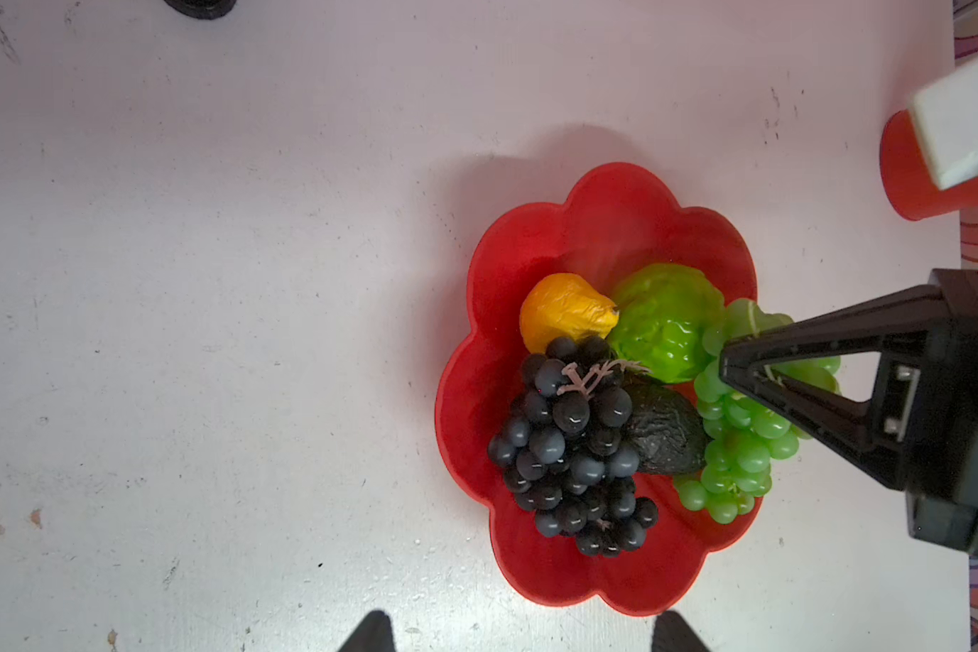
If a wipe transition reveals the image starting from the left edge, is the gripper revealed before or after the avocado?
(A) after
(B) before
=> B
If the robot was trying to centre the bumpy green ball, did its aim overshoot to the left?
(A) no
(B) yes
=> B
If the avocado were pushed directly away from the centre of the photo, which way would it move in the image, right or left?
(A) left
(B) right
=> B
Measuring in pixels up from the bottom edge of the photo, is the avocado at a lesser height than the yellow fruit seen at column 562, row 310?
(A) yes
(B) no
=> A
